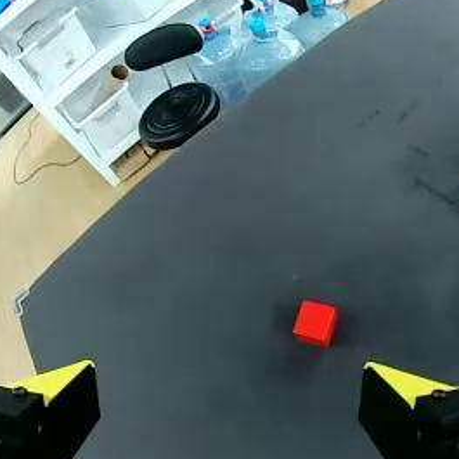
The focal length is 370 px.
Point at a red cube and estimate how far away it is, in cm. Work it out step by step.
Location: (316, 323)
Opposite edges: (310, 343), (321, 303)
Size in the image = sqrt((321 - 310)^2 + (343 - 303)^2) = 41 px
Real size ≈ 3.6 cm
Depth = focal length * real size / size in the image = 370 * 3.6 / 41 = 32.5 cm
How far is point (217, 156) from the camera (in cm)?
48.3
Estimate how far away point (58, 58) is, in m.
1.208
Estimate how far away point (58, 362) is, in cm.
41.5
